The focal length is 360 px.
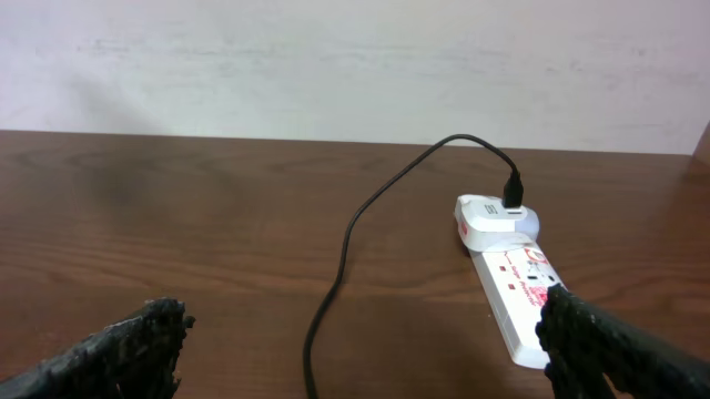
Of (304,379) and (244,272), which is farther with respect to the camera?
(244,272)

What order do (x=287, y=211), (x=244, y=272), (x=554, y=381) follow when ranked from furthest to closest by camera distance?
(x=287, y=211) → (x=244, y=272) → (x=554, y=381)

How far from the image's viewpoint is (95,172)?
51.1 cm

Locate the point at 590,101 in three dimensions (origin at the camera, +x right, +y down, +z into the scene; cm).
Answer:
(38.1, -15.4, 56.8)

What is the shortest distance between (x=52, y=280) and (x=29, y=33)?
0.452 m

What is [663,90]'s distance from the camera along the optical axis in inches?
21.87

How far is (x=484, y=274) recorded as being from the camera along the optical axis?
0.328 m

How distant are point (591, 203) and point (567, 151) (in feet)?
0.578

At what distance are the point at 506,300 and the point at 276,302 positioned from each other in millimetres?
190

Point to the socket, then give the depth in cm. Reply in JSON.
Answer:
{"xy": [510, 290], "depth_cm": 29.4}

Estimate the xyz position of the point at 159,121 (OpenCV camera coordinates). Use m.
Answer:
(-0.330, -0.131, 0.614)

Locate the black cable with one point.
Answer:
(328, 299)

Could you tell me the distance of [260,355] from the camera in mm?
269

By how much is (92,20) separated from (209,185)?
32.2 cm

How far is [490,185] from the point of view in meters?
0.500

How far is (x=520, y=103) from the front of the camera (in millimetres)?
574

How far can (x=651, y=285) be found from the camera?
341 millimetres

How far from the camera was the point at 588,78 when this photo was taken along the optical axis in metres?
0.551

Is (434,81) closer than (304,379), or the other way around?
(304,379)
